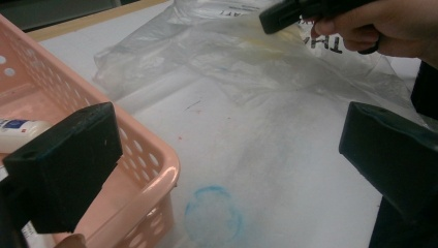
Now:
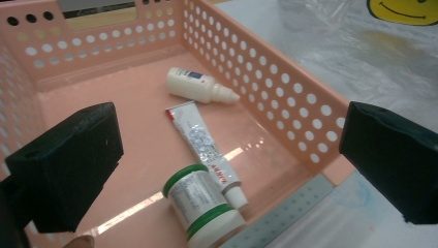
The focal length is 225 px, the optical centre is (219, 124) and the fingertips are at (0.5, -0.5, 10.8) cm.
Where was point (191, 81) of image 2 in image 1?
[7, 133]
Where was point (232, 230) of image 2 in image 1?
out of view
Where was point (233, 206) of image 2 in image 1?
out of view
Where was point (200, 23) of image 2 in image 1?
[34, 65]
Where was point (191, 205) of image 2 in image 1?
out of view
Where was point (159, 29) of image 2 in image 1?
out of view
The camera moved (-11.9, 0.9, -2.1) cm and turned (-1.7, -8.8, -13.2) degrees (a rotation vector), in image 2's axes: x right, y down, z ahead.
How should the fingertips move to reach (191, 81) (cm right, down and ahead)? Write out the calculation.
Same point in image 1: (7, 133)
Lens distortion: small
Without the rotation = (7, 133) rotated by (1.7, 8.8, 13.2) degrees = (68, 86)
Parallax in x = 68 − 191 = -123 px
Pixels from centre = 68 − 219 = -151 px
Depth = (focal length × move right − pixels from centre × move ahead) ÷ parallax = (225 × (-11.9) − (-151) × (-2.1)) ÷ (-123) = (-2677.5 − 317.1) ÷ (-123) = -2994.6 ÷ (-123) = 24.3 cm
Right of the camera = (x − centre x) × depth ÷ focal length = (191 − 219) × 24.3 ÷ 225 = -3.0 cm
Down from the camera = (y − centre y) × depth ÷ focal length = (81 − 124) × 24.3 ÷ 225 = -4.6 cm
Offset = (right, down, depth) − fingertips = (-3.0, -4.6, 24.3) − (0.5, -0.5, 10.8) = (-3.5, -4.1, 13.5) cm
Between the fingers? no
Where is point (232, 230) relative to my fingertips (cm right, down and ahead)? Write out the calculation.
Same point in image 1: out of view, so can't triangulate
Estimated depth ≈ 14.2 cm
Right of the camera = (x − centre x) × depth ÷ focal length = (232 − 219) × 14.2 ÷ 225 = 0.8 cm
Down from the camera = (y − centre y) × depth ÷ focal length = (230 − 124) × 14.2 ÷ 225 = 6.7 cm
Offset = (right, down, depth) − fingertips = (0.8, 6.7, 14.2) − (0.5, -0.5, 10.8) = (0.3, 7.2, 3.4) cm
Between the fingers? no
